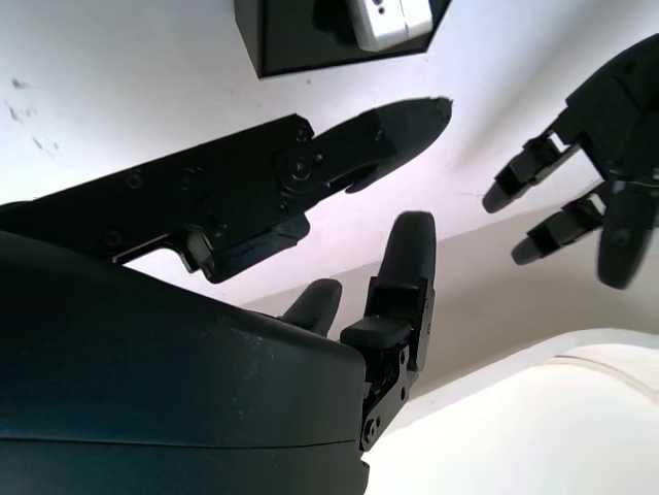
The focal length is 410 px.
How much distance separates the camera from the box at 298,35 (centimeters)? Number only. -> 15.6
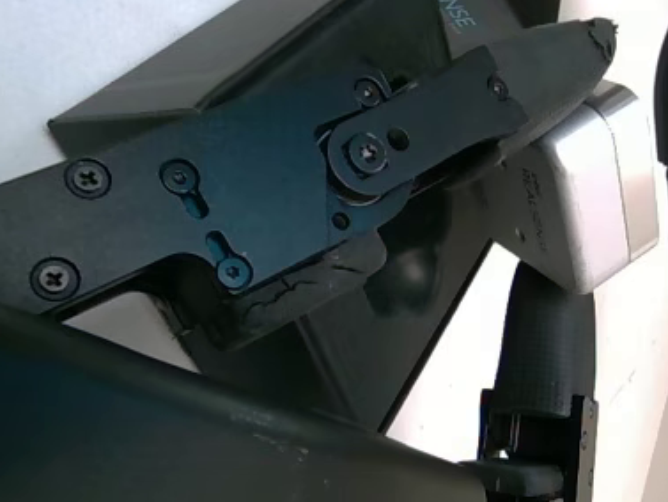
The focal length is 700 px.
How much distance separates the camera from the box at 238,71 (centimeters)? Number only. -> 11.9
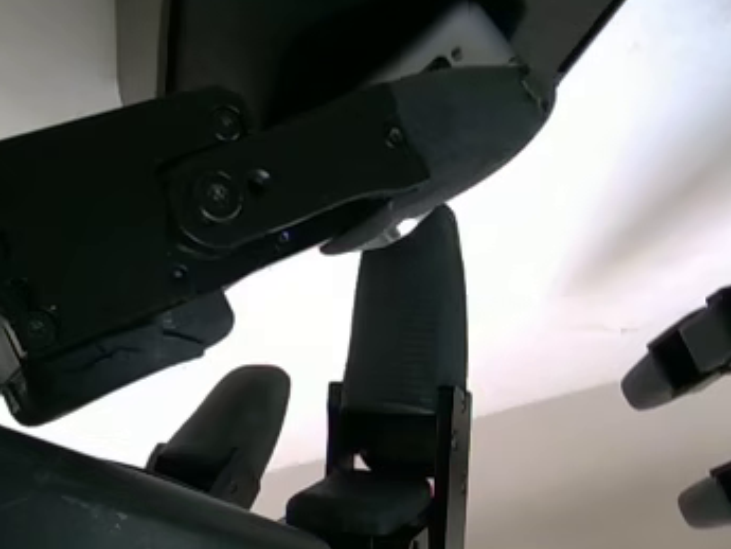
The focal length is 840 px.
How much distance separates the camera from the surface at 683,210 (centimeters)? Number only. -> 39.9
